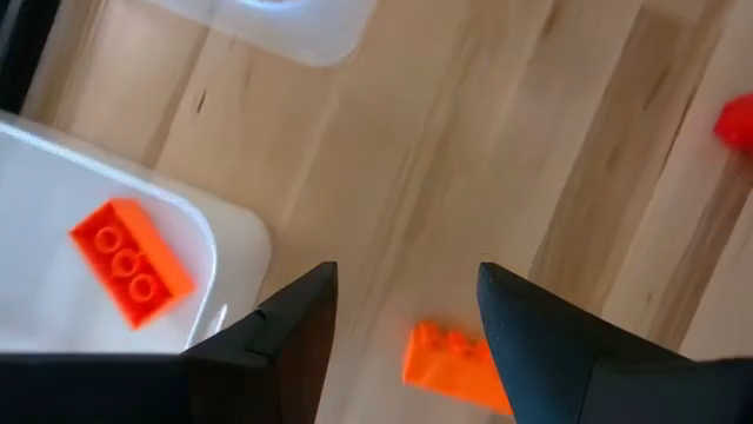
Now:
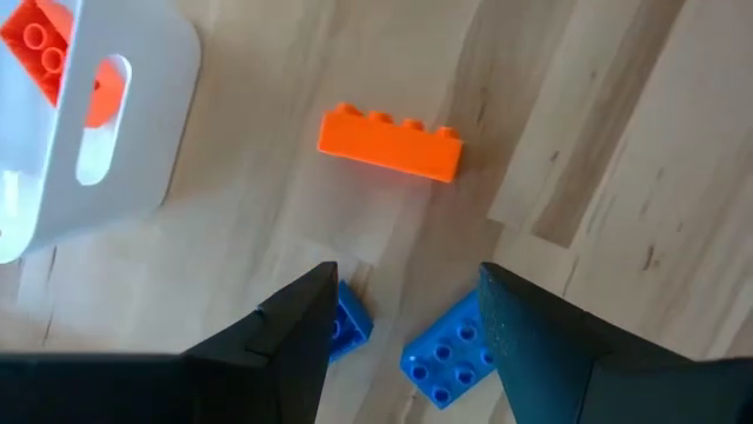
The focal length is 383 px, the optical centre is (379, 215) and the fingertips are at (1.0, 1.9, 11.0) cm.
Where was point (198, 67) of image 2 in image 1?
[270, 262]
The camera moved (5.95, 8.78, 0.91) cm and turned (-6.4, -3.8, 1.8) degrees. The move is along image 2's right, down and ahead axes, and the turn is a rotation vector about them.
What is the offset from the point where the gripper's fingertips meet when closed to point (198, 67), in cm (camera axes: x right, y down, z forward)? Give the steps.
In image 1: (270, 262)
Lens distortion: small
With the camera's turn undone = (270, 262) rotated by (6.4, 3.8, -1.8) degrees = (299, 221)
Disparity in y = 221 - 67 = 154 px
Pixels from centre = 221 - 215 = 6 px
Depth = (focal length * move down - pixels from centre * move ahead) / disparity = (383 * 8.78 - 6 * 0.91) / 154 = (3362.74 - 5.46) / 154 = 3357.28 / 154 = 21.8 cm
Right of the camera = (x - centre x) * depth / focal length = (198 - 379) * 21.8 / 383 = -10.3 cm
Down from the camera = (y - centre y) * depth / focal length = (67 - 215) * 21.8 / 383 = -8.4 cm
From the fingertips = (right, down, depth) - fingertips = (-10.3, -8.4, 21.8) - (1.0, 1.9, 11.0) = (-11.3, -10.3, 10.8) cm
Would the fingertips close on that exact spot? no
